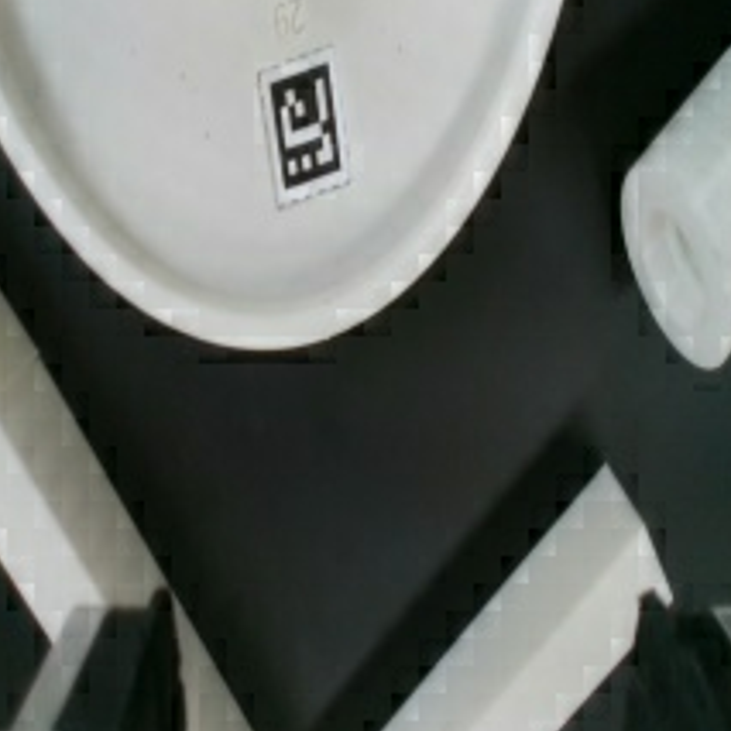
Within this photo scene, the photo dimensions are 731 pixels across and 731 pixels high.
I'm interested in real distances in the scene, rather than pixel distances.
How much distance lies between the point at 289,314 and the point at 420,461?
0.197 ft

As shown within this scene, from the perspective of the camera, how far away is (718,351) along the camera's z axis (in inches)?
7.17

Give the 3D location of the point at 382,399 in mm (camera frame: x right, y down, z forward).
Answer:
(6, 7, 202)

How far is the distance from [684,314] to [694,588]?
71 millimetres

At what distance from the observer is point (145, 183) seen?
0.180m

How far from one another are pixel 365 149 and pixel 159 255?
73 millimetres

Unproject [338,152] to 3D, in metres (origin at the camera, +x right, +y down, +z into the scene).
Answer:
(-0.009, -0.040, 0.181)

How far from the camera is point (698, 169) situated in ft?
0.547

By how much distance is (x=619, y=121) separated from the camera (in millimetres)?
187

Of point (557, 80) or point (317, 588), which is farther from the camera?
point (317, 588)

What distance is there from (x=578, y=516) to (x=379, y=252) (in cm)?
9.0

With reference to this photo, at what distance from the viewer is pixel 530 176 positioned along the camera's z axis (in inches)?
7.45

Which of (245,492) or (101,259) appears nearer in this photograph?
(101,259)

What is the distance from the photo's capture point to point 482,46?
0.177m

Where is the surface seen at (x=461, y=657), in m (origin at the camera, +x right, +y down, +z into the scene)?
(0.036, 0.061, 0.201)

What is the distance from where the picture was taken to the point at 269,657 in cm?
21.9

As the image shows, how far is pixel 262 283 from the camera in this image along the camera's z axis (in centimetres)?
18.7

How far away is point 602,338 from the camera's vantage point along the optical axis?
20.0 centimetres

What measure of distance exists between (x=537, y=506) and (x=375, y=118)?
0.344ft

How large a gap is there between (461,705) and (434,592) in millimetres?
28
